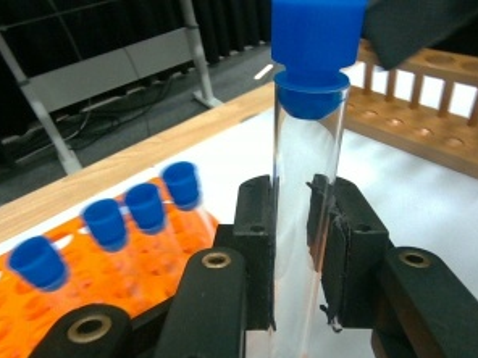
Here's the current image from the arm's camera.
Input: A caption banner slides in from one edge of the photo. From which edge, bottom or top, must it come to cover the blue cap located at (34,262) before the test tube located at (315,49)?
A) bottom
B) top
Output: A)
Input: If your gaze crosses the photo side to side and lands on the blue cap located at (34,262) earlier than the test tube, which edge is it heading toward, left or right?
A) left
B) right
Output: B)
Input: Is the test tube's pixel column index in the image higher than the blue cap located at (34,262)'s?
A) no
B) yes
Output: B)
